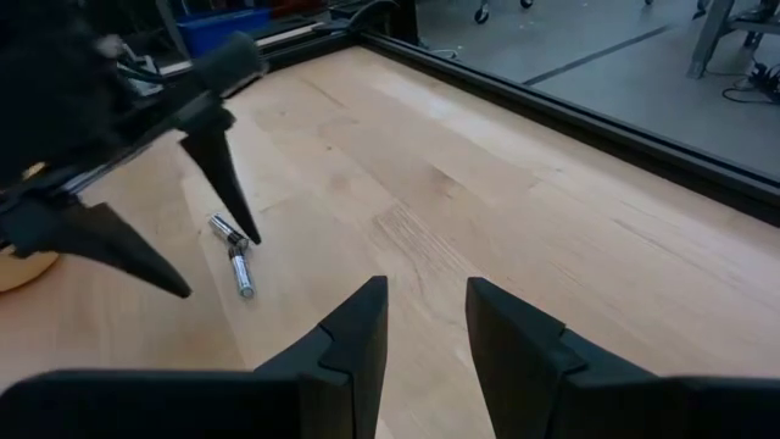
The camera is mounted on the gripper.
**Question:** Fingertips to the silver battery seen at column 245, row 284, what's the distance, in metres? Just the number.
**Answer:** 0.173

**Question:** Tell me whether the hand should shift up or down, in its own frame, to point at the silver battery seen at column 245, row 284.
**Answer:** down

